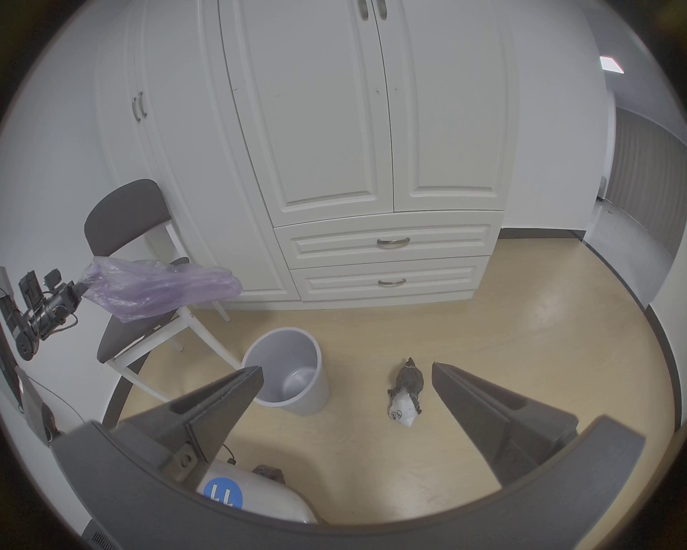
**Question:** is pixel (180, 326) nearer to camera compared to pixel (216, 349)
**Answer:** Yes

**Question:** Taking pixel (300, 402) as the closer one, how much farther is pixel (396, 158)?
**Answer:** 6.2 cm

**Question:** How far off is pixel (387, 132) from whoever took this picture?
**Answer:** 40.0 cm

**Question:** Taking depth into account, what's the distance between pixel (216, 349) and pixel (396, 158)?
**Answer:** 80.6 cm

